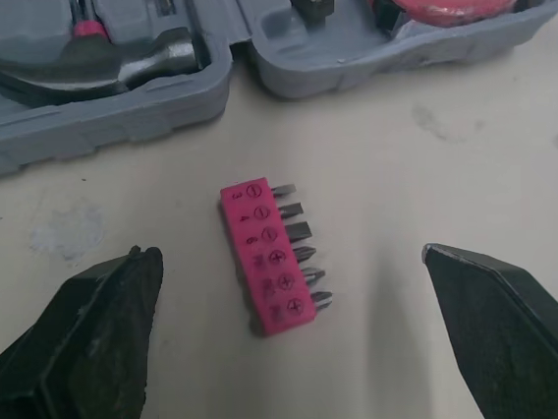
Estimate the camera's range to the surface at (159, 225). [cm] 11.5 cm or so.
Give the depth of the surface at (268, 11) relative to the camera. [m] Roughly 0.137 m.
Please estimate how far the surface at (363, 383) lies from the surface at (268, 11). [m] Around 0.126 m.
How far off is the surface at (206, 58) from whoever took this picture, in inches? Roughly 5.0 in.
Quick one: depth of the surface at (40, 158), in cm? Close to 11.8 cm.
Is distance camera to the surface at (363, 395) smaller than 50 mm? No.
